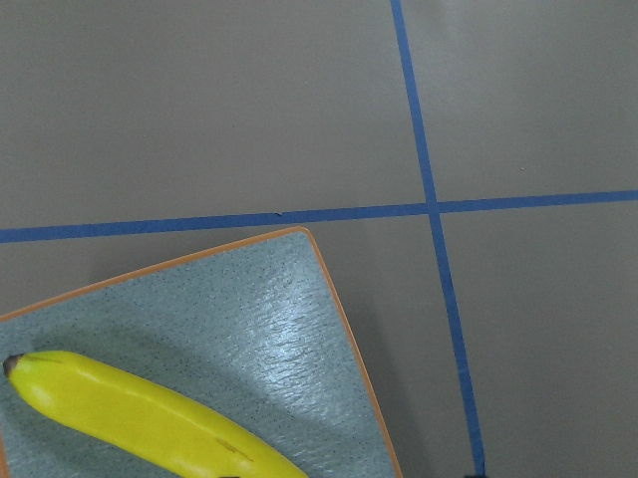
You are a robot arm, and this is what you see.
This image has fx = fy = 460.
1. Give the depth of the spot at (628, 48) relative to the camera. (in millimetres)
495 millimeters.
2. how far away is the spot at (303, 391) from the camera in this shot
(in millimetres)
301 millimeters.
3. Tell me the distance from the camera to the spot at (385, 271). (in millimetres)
386 millimeters.
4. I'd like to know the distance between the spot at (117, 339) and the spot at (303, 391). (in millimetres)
122 millimeters.
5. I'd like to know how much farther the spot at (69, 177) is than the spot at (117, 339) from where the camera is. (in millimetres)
70 millimeters.
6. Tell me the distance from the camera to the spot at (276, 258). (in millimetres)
307 millimeters.
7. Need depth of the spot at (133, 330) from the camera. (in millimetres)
290 millimeters.
